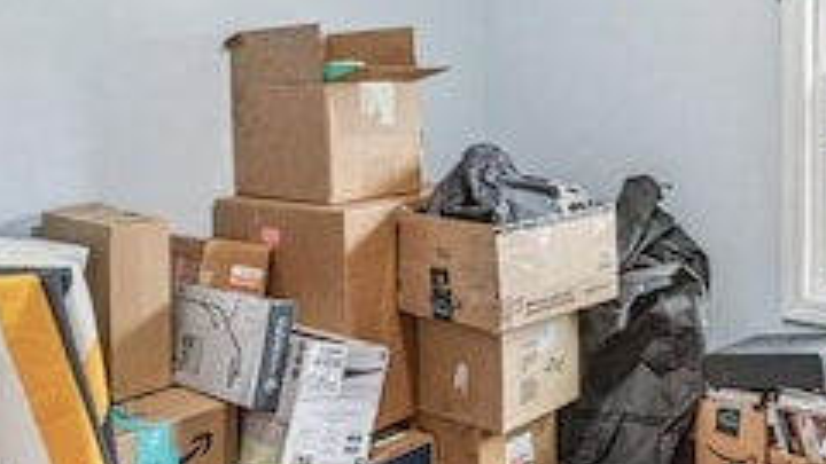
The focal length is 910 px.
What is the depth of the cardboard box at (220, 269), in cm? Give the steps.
Endpoints: (171, 259), (269, 269)
Actual span ≈ 27.6 cm
Apparent span = √((269 − 171)² + (269 − 259)²) = 99 px
Distance from the camera = focal length × actual span ÷ apparent span = 910 × 27.6 ÷ 99 = 253.7 cm
